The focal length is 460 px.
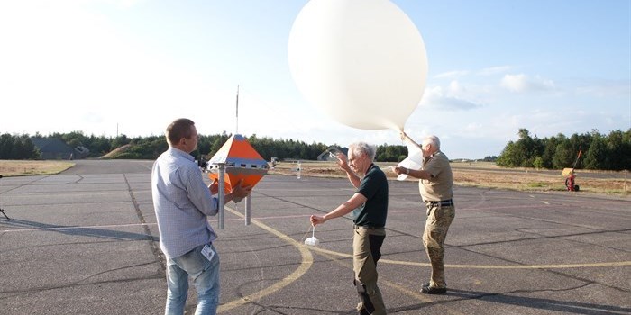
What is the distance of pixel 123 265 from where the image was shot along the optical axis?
6.53 m

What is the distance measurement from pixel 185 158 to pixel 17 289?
355 centimetres

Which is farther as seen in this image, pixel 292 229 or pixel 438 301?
pixel 292 229

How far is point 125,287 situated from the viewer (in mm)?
5500

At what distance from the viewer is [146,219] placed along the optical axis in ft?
36.3

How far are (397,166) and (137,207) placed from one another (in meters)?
10.2

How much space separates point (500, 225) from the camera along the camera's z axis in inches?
440

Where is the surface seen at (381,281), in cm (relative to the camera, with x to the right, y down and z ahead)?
(85, 158, 593)

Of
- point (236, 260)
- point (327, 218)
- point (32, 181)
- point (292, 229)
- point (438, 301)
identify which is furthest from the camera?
point (32, 181)

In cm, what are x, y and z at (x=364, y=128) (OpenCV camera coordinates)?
(64, -38, 603)

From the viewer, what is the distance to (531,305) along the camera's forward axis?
5.15m

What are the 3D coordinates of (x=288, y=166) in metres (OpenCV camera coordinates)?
(-3.59, 1.12, 60.56)

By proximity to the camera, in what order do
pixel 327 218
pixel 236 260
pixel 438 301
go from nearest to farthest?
pixel 327 218 → pixel 438 301 → pixel 236 260

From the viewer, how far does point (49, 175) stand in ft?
102

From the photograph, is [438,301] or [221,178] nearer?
[221,178]

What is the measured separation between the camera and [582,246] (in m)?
8.70

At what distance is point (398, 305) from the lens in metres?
5.02

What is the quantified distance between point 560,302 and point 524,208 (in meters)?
10.9

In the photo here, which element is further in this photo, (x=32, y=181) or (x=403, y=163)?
(x=32, y=181)

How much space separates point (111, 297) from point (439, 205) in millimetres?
3915

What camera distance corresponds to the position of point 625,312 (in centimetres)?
495

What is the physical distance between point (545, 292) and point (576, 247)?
3.59 m

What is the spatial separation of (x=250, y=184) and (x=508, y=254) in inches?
220
